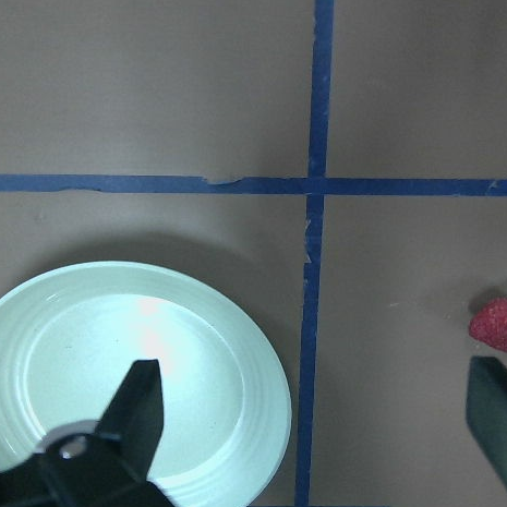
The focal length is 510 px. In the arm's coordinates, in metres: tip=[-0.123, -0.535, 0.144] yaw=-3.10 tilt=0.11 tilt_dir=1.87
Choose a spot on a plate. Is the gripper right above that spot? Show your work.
Plate: at (48, 354)
Going straight down, the gripper lands at: (295, 241)
Error right in the image ≈ -0.150 m
Error up in the image ≈ -0.067 m
Image right, in the arm's axes = (cos(yaw), sin(yaw)) = (cos(-3.10), sin(-3.10)) = (-0.999, -0.042)
Image up, in the arm's axes = (-sin(yaw), cos(yaw)) = (0.042, -0.999)
Move = error right · image right + error up · image up = -0.150 · (-0.999, -0.042) + (-0.067) · (0.042, -0.999) = (0.147, 0.073) m
Target = tip + move = (-0.123, -0.535) + (0.147, 0.073) = (0.024, -0.462) m
Length of the move = √(0.147² + 0.073²) = 0.164 m
Lined up (within 0.02 m)? 0.164 ≥ 0.02, so no
